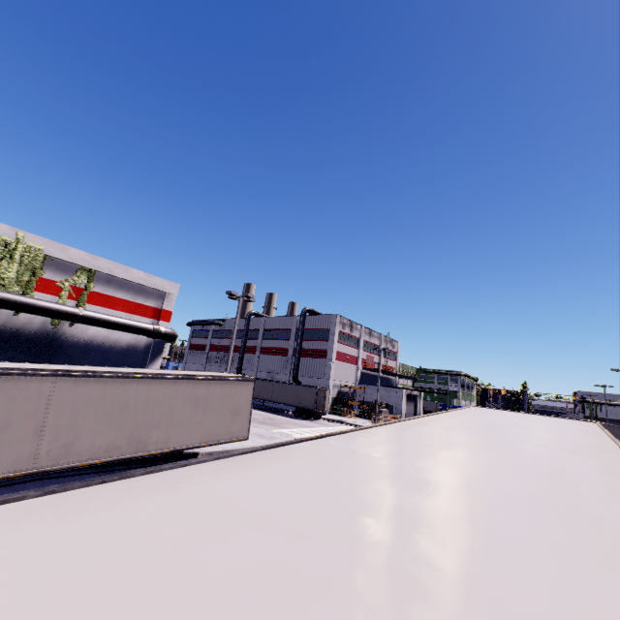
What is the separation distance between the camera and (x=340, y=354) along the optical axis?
4878 cm

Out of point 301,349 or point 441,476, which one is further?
point 301,349

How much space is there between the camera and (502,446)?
3709mm

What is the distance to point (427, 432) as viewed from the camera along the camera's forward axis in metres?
4.17

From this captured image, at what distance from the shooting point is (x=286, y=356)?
52.6m

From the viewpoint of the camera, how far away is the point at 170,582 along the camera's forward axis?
3.34 feet

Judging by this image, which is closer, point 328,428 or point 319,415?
point 328,428

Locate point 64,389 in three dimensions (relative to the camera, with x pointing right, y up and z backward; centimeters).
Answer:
(-720, -234, -909)

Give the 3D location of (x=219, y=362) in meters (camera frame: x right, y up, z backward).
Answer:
(-18.51, -10.79, -63.34)

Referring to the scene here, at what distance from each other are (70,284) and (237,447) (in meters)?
15.9

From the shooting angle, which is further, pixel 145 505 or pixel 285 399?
pixel 285 399

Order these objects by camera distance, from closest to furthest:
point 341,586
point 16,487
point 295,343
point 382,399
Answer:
point 341,586 < point 16,487 < point 382,399 < point 295,343

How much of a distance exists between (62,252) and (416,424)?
24774 mm

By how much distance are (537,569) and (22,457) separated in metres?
11.5

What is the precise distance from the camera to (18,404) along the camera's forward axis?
831cm

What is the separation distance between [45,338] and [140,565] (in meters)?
25.1

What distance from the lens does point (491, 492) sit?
2111 millimetres

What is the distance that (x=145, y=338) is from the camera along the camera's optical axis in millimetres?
24859

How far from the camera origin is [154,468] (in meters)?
1.94

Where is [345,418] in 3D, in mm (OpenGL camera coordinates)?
(4869, -14874, -42688)

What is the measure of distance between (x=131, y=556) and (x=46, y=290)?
82.8 feet

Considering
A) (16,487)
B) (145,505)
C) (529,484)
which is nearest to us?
(145,505)

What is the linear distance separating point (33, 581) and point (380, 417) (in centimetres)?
4383
